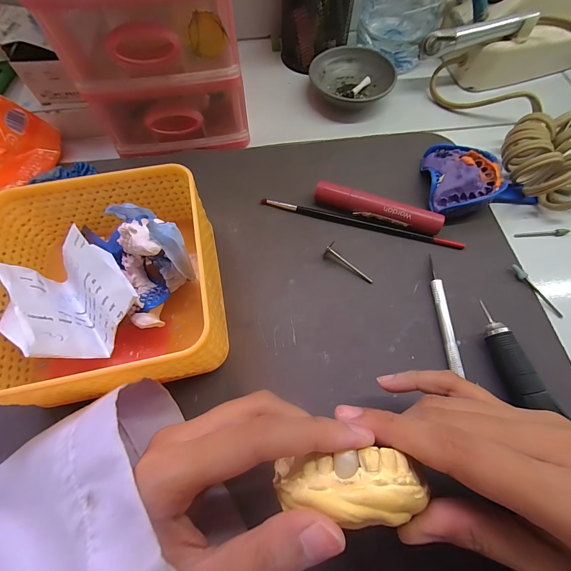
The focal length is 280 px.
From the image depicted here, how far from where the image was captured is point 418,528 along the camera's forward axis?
0.109 meters

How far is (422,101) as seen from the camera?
31.6 cm

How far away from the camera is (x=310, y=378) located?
0.638ft

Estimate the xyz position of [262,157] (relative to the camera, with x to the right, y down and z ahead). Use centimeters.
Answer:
(-2.3, -12.8, 28.5)

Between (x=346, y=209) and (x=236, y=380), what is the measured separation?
0.534 feet

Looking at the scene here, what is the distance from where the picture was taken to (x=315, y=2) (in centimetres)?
29.1

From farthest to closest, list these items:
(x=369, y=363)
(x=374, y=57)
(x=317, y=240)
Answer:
(x=374, y=57) > (x=317, y=240) > (x=369, y=363)

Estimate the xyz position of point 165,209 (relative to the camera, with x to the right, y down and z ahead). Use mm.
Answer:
(-95, -60, 225)

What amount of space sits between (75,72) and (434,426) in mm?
324

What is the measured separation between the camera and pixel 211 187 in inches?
10.34

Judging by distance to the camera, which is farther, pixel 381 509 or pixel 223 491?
pixel 223 491

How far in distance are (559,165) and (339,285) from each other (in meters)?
0.207

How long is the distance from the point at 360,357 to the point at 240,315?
0.092 m

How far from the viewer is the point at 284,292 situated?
22.1 centimetres

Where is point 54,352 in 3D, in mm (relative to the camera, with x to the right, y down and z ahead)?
(-124, 36, 153)

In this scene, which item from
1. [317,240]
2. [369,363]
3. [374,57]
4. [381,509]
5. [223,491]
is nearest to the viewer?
[381,509]

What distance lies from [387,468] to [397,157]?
0.270 meters

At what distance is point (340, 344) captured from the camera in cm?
20.4

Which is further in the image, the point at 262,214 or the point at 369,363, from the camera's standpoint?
the point at 262,214

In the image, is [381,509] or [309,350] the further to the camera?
[309,350]

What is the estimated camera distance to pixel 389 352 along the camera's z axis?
0.661ft

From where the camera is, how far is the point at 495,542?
0.357 feet

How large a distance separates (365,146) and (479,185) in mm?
111
